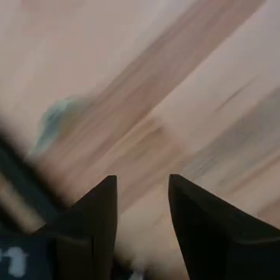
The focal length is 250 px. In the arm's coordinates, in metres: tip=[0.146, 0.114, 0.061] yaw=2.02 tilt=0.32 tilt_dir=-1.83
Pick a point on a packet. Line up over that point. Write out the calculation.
Packet: pixel (54, 125)
Where the gripper would land: (162, 153)
Gap right in the image: about -0.086 m
Gap up in the image: about 0.019 m
Image right, in the arm's axes = (cos(yaw), sin(yaw)) = (cos(2.02), sin(2.02)) = (-0.434, 0.901)
Image up, in the arm's axes = (-sin(yaw), cos(yaw)) = (-0.901, -0.434)
Move = gap right * image right + gap up * image up = -0.086 * (-0.434, 0.901) + 0.019 * (-0.901, -0.434) = (0.020, -0.086) m
New position = tip + move = (0.146, 0.114) + (0.020, -0.086) = (0.166, 0.028) m
Distance to move = sqrt(0.020^2 + (-0.086)^2) = 0.088 m
Lined up before the move (within 0.02 m)? 0.088 >= 0.02, so no
